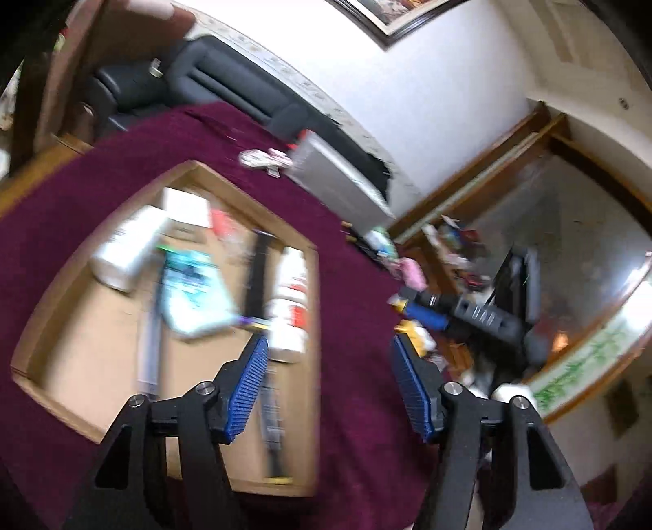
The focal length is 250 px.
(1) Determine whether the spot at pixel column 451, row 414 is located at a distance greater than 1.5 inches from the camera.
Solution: yes
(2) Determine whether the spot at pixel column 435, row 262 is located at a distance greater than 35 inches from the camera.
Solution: yes
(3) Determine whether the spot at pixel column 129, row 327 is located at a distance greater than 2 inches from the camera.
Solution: yes
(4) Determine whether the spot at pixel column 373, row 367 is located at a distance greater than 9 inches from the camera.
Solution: yes
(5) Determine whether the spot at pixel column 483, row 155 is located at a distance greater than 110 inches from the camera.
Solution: no
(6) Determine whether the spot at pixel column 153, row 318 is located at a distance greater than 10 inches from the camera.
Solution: no
